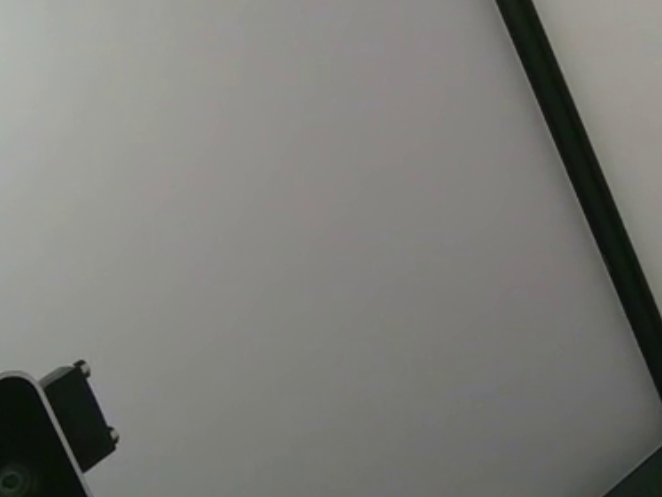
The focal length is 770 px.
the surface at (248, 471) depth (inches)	30
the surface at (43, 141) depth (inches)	28
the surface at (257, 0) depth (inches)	31
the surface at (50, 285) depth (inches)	28
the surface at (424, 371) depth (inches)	33
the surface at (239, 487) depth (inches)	30
